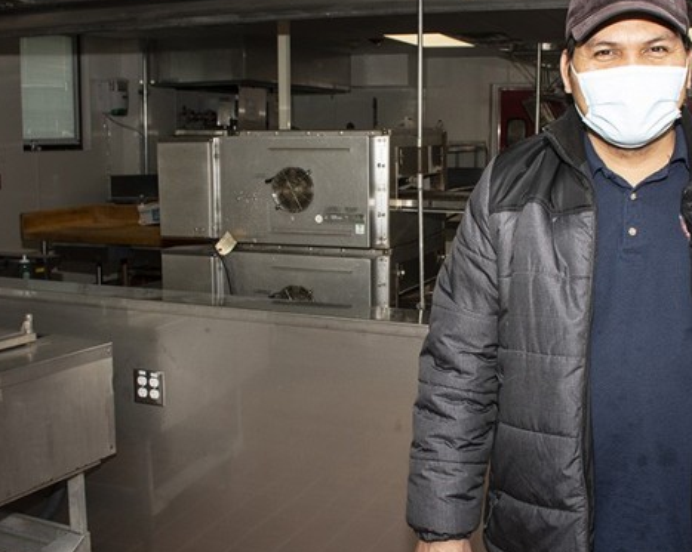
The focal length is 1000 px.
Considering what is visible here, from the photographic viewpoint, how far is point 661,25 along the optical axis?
1.40 metres

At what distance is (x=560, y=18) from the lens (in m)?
5.89

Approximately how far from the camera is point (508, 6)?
280 cm

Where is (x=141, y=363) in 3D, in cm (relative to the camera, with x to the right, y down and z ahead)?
(-60, 26, 296)

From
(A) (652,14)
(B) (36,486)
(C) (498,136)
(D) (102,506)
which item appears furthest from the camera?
(C) (498,136)

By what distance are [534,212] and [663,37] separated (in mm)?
302

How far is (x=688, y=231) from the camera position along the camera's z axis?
138 centimetres

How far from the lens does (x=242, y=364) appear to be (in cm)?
279

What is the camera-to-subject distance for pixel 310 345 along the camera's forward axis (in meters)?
2.67

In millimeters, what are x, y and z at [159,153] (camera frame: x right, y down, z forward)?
(-615, -405, 3341)

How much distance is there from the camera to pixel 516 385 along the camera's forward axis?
144cm

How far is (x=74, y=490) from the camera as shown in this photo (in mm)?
2803

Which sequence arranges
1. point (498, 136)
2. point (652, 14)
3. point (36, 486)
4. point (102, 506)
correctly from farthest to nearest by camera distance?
point (498, 136) > point (102, 506) > point (36, 486) > point (652, 14)

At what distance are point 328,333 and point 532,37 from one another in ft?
16.5

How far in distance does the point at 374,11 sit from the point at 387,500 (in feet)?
4.76

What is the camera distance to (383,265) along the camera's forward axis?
9.80ft

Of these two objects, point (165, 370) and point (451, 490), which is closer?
point (451, 490)

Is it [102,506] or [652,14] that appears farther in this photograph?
[102,506]

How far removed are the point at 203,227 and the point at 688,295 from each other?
2.11m

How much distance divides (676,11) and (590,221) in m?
0.31

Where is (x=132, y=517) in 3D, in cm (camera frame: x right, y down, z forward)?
(-65, 73, 303)

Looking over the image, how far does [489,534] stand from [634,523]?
0.76 ft
